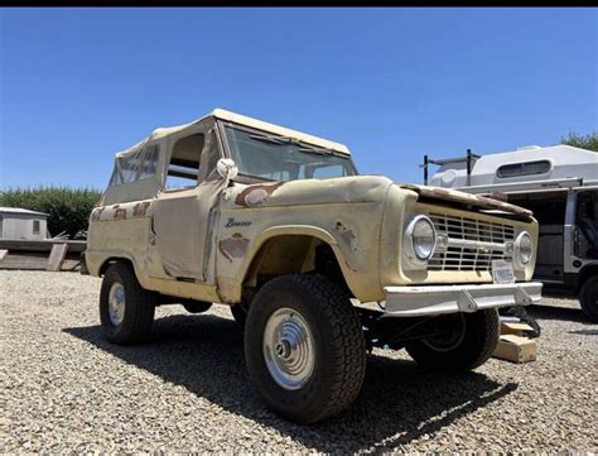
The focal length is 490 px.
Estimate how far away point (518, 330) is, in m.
5.426
